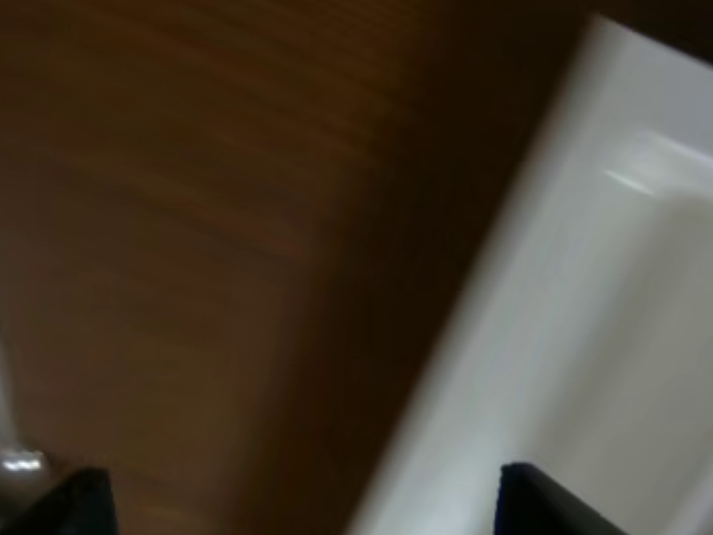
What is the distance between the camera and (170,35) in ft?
0.657

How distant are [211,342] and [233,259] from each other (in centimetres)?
3.2

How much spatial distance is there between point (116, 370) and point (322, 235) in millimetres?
90

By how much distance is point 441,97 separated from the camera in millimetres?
212

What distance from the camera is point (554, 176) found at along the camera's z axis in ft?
0.587

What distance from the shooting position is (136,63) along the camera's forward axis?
0.202 meters

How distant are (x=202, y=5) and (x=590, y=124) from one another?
4.67 inches

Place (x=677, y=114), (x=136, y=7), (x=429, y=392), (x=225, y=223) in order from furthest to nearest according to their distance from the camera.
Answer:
(x=429, y=392)
(x=225, y=223)
(x=136, y=7)
(x=677, y=114)

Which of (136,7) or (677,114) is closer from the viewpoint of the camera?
(677,114)

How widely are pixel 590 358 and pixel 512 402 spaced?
3.3cm

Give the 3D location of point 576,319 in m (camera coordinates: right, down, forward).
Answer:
(0.078, 0.019, 0.240)

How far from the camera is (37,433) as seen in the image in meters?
0.239

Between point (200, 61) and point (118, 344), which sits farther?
point (118, 344)

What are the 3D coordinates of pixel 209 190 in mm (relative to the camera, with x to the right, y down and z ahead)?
(-49, -25, 216)

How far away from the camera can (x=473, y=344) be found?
0.240 meters

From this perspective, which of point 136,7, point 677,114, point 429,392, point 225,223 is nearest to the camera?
point 677,114

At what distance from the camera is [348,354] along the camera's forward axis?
23.7cm

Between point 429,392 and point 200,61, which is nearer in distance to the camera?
point 200,61

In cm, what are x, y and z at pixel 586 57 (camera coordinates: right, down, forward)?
(7.2, -6.6, 21.1)

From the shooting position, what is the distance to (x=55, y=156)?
0.685 feet

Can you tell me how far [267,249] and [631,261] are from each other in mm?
125

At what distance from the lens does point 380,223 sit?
0.223 m
